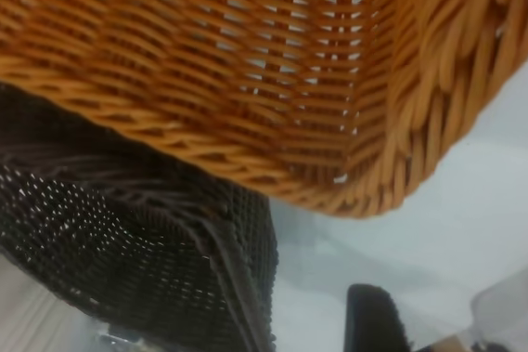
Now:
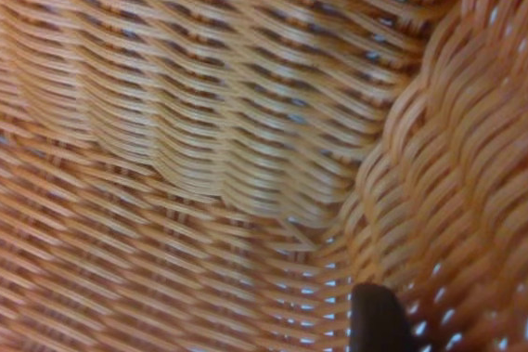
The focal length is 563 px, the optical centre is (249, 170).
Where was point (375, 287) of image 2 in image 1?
on the gripper
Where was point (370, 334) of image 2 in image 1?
on the gripper
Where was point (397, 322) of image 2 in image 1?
on the gripper
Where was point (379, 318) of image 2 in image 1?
on the gripper
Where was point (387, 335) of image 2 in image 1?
on the gripper
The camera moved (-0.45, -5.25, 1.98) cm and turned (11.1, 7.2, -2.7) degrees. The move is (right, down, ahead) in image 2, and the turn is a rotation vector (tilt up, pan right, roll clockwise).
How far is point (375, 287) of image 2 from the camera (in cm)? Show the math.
In image 1: it moves with the camera, so can't triangulate
Depth: about 11.9 cm
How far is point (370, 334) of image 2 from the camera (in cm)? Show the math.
In image 1: it moves with the camera, so can't triangulate
Depth: about 10.3 cm
